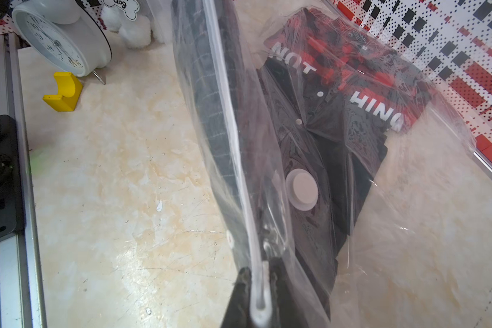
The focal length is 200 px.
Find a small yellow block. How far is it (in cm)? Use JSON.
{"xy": [61, 101], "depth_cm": 33.9}
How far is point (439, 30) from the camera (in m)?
0.403
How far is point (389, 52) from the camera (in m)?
0.481
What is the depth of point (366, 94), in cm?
40.5
